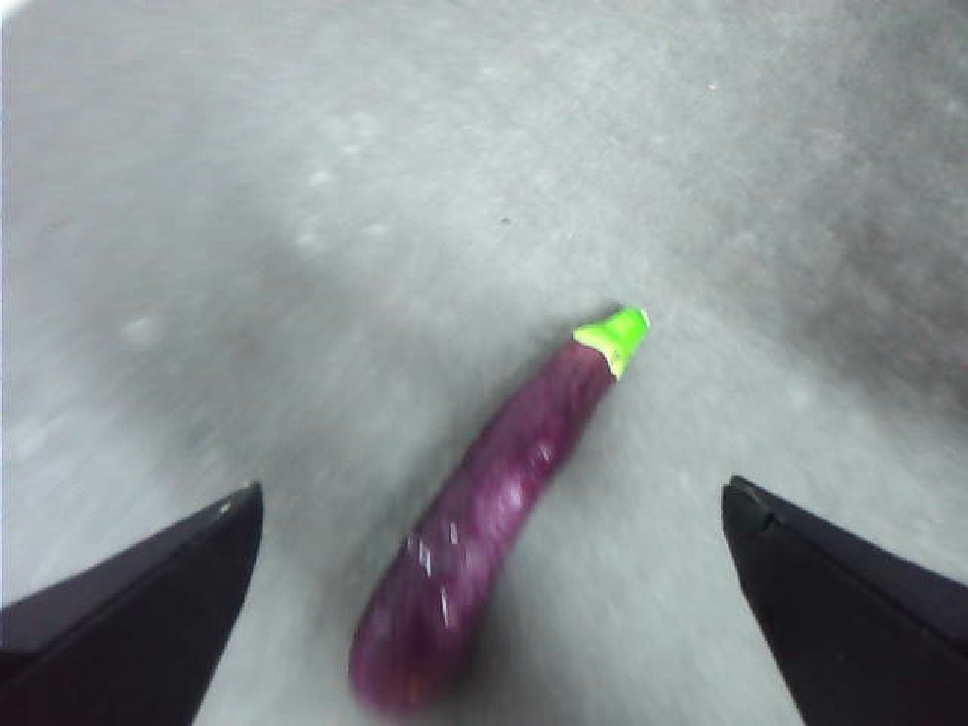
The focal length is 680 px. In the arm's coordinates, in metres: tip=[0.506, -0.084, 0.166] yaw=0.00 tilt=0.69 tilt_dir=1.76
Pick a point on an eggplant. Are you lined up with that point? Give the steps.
Eggplant: pixel (484, 522)
Going straight down, the gripper lands at: (554, 546)
Offset right in the picture ≈ -0.022 m
Offset up in the picture ≈ 0.006 m
Picture right, in the arm's axes = (cos(yaw), sin(yaw)) = (cos(0.00), sin(0.00)) = (1.000, 0.000)
Picture up, in the arm's axes = (-sin(yaw), cos(yaw)) = (0.000, 1.000)
Move = offset right * picture right + offset up * picture up = -0.022 * (1.000, 0.000) + 0.006 * (0.000, 1.000) = (-0.022, 0.006) m
New position = tip + move = (0.506, -0.084) + (-0.022, 0.006) = (0.484, -0.078) m
Distance to move = sqrt((-0.022)^2 + 0.006^2) = 0.023 m
Lined up (within 0.02 m)? 0.023 >= 0.02, so no
